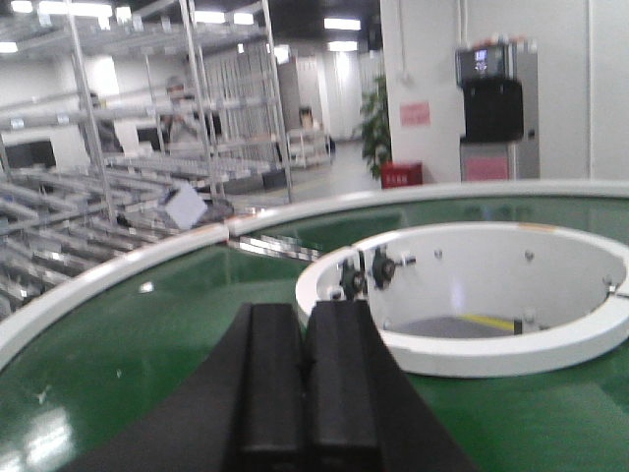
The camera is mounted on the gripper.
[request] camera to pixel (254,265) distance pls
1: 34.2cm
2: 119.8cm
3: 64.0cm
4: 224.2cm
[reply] 2
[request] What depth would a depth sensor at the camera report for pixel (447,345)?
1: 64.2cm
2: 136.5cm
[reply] 1
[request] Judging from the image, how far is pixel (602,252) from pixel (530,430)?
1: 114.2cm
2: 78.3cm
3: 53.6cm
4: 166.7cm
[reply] 3
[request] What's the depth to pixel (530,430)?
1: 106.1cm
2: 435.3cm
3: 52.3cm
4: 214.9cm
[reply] 3
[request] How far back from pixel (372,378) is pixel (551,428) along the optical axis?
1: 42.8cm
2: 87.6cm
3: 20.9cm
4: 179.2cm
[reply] 1
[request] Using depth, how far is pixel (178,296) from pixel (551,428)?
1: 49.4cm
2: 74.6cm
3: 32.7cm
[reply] 2
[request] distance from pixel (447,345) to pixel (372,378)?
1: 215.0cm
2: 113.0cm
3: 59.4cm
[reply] 3
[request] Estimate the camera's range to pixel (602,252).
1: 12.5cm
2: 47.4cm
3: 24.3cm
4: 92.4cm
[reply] 4
